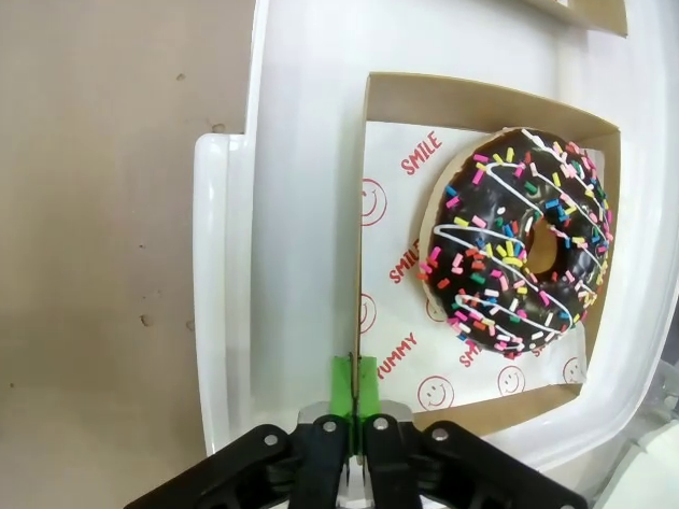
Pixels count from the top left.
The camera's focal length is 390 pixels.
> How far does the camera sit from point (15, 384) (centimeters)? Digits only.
13.2
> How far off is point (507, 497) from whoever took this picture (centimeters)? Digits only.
7.0
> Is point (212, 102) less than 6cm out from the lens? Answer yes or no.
no
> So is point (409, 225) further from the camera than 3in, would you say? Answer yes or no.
yes
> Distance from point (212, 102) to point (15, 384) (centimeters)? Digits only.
15.7
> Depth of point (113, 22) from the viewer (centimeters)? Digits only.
11.0
